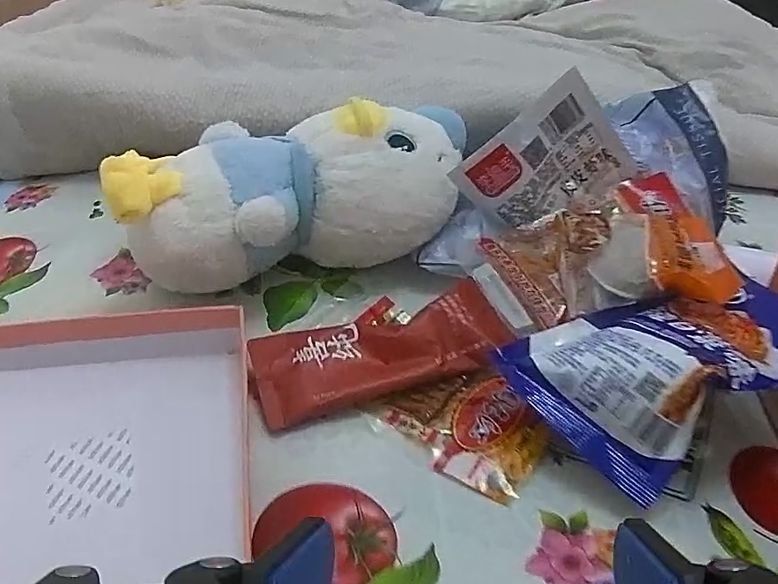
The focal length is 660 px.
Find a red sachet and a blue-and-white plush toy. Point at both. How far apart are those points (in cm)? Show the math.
Red sachet: pixel (307, 375), depth ≈ 35.1 cm
Blue-and-white plush toy: pixel (356, 188), depth ≈ 39.2 cm
Offset in the image plane ≈ 11.7 cm
Depth offset = 39.2 − 35.1 = 4.1 cm
Total distance = √(offset in the image plane² + depth offset²) = √(11.7² + 4.1²) = 12.4 cm
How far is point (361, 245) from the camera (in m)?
0.409
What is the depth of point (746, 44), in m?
0.789
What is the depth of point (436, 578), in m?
0.289
